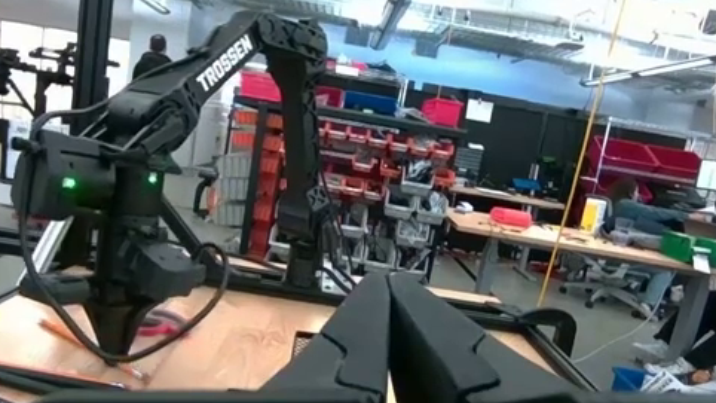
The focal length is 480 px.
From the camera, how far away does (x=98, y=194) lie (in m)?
0.423

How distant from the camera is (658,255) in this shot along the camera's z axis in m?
2.373

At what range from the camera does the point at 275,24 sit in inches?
23.58

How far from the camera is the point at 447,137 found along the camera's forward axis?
2.362 metres

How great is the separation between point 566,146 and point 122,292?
15.813 feet

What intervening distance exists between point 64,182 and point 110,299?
12.0 cm

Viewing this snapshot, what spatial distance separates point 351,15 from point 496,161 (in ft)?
6.668

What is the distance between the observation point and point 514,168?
470.6cm

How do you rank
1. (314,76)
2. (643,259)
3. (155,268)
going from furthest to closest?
(643,259), (314,76), (155,268)

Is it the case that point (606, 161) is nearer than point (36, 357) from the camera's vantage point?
No

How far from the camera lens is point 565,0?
14.521 ft

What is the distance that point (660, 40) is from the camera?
448.5 centimetres

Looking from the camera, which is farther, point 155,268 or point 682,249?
point 682,249

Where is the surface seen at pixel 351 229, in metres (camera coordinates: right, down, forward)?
(-0.035, 0.136, 2.315)

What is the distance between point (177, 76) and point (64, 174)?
15.6 centimetres

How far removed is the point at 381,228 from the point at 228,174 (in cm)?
122.3

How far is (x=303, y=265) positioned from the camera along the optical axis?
75.3 centimetres

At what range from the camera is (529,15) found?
4494mm

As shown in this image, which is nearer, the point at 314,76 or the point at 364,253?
the point at 314,76

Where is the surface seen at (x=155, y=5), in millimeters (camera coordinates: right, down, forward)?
(-1992, -1923, 4633)

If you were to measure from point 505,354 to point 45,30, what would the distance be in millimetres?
5579

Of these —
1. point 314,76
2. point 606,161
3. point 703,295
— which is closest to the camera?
point 314,76

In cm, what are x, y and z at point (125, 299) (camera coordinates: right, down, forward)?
(-22.5, 9.5, 45.0)
